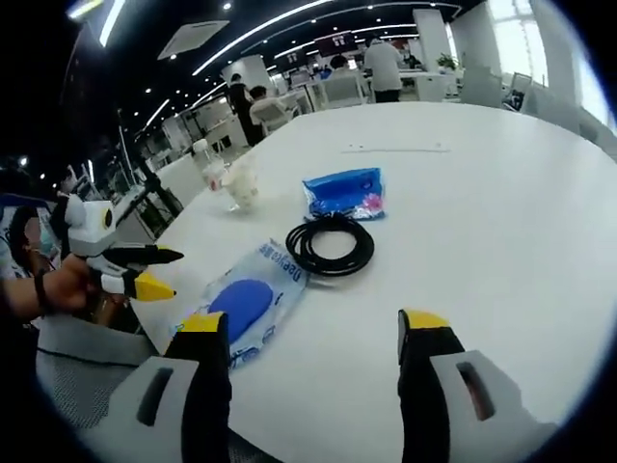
What's the distance to pixel column 328, row 56 from the camera position? (Unit: centimetres)
~229.1 centimeters
what depth is pixel column 288, row 357 at
(Unit: centimetres)
~17.9 centimeters
Checking: how far is the wipes pack at column 241, row 300 from my camera right now? (Unit: centimetres)
~24.1 centimeters
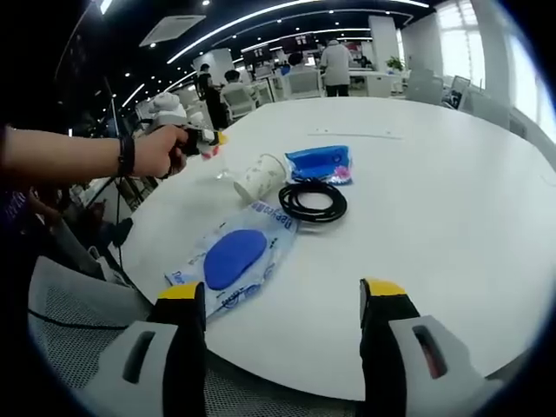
What's the distance to pixel column 346, row 246 from the camera position? (Unit: centimetres)
~23.2 centimeters
what depth is the blue disc at column 233, row 257 at
(Unit: centimetres)
~25.1 centimeters
Checking: how far is the tipped paper cup at column 261, row 177 from my camera right now? (Unit: centimetres)
~31.8 centimeters
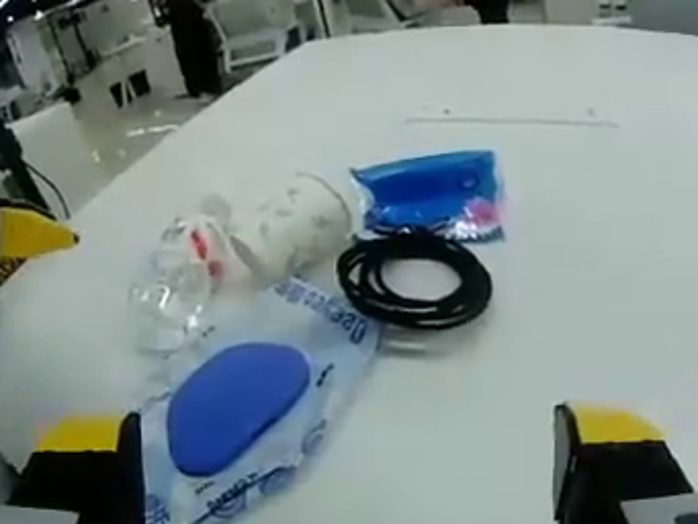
What's the distance to pixel column 125, row 19 from the camera position? (Unit: centimetres)
~417.5 centimeters
what depth is the wipes pack at column 240, row 408 at
(Unit: centimetres)
~25.7 centimeters
Checking: how far is the table at column 666, row 199 from my camera right now? (Unit: centimetres)
~32.4 centimeters
